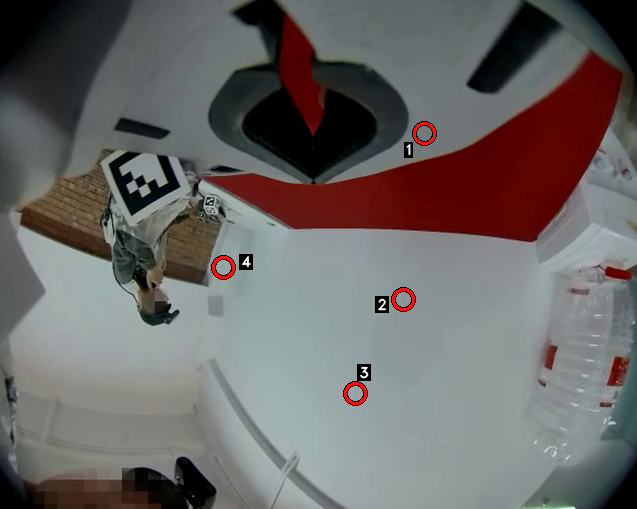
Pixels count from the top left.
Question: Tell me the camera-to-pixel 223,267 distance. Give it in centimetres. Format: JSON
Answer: {"estimate_cm": 153.7}

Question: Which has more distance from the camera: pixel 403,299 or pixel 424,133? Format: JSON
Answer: {"estimate": "pixel 403,299"}

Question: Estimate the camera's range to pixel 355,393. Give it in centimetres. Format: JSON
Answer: {"estimate_cm": 51.2}

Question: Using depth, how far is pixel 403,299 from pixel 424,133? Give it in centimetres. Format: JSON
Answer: {"estimate_cm": 59.0}

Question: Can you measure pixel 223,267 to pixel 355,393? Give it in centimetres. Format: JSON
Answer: {"estimate_cm": 157.2}

